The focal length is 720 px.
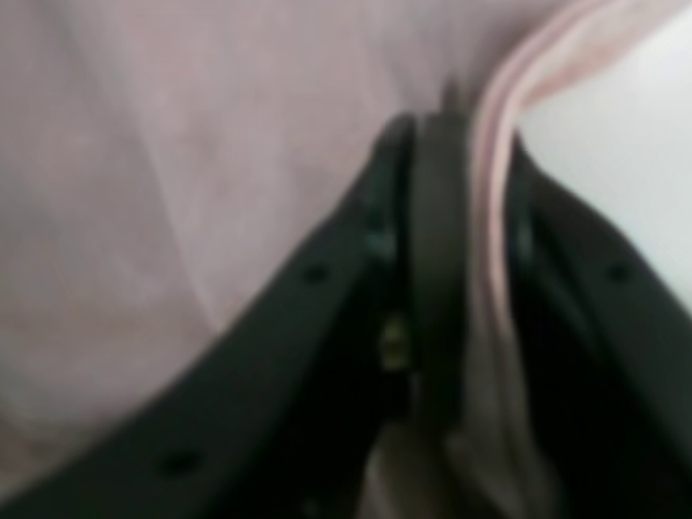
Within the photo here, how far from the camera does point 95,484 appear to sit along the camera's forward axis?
0.203 feet

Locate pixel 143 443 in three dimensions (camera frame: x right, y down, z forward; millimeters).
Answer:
(-16, 15, 66)

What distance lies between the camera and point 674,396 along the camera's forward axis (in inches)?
2.47

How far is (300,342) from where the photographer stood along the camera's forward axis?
0.075 metres

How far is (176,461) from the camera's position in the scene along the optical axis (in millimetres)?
64

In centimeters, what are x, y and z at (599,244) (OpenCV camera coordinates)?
(3.1, -0.2, 8.5)

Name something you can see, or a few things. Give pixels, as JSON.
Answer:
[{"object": "T-shirt", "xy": [25, 60]}]

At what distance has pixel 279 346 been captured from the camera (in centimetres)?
7.5

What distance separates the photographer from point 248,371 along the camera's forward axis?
7.3 centimetres

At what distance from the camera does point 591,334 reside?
0.074 meters

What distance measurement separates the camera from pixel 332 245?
3.56 inches
